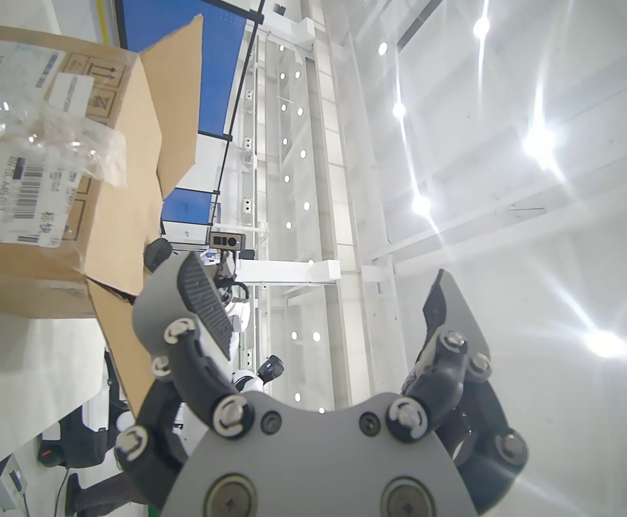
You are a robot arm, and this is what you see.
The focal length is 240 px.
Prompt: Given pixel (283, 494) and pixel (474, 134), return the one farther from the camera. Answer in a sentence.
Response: My answer is pixel (474, 134).

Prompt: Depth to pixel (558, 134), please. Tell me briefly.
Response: Approximately 3.07 m.

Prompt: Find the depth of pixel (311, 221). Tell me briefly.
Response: Roughly 6.33 m.

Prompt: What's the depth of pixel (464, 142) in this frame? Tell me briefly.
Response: About 3.92 m from the camera.

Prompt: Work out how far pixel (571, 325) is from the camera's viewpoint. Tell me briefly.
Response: Around 2.56 m.

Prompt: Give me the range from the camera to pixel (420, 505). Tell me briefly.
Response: Somewhere near 0.04 m.

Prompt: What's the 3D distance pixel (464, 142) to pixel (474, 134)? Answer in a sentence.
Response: The distance is about 0.19 m.

